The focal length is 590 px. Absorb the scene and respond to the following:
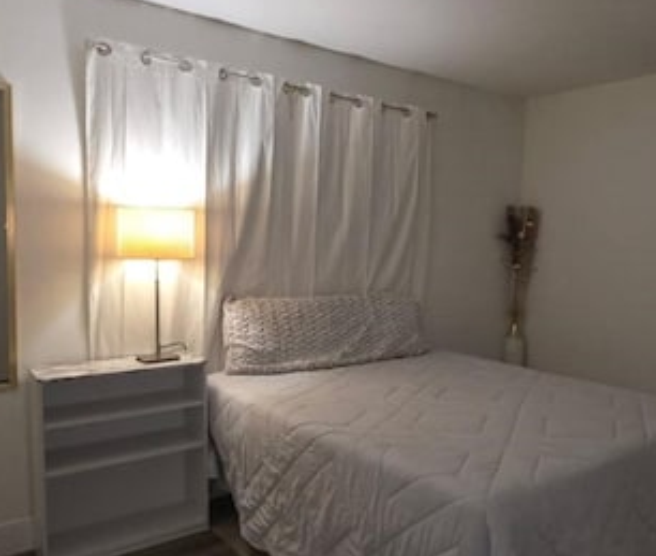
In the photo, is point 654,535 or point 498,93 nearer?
point 654,535

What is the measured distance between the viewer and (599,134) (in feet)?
11.9

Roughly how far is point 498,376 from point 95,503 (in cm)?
194

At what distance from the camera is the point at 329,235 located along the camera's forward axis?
351 centimetres

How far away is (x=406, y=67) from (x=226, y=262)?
1607 mm

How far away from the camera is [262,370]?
3.11m

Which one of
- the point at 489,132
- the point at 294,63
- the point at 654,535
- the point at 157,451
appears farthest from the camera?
the point at 489,132

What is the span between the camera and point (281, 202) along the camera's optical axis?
3357 millimetres

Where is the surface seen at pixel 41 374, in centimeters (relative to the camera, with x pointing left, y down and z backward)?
(108, 39, -272)

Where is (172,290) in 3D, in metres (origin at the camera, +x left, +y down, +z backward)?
(0.69, 0.06, -3.13)

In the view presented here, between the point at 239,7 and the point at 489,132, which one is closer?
the point at 239,7

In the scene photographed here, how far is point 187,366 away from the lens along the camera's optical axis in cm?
290

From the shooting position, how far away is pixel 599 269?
3.66 metres

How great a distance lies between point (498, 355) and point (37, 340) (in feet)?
9.45

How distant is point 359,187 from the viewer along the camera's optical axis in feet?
11.6

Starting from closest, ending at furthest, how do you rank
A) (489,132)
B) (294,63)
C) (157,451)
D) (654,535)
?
(654,535) < (157,451) < (294,63) < (489,132)

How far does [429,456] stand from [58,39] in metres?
2.34

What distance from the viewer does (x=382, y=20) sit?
2870 millimetres

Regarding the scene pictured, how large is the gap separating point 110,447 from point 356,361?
120 cm

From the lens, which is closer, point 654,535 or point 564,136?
point 654,535

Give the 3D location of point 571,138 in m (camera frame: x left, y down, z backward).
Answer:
(-1.72, -0.98, -3.85)

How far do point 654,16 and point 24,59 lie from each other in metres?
2.73

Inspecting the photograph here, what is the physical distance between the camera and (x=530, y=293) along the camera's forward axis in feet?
13.8
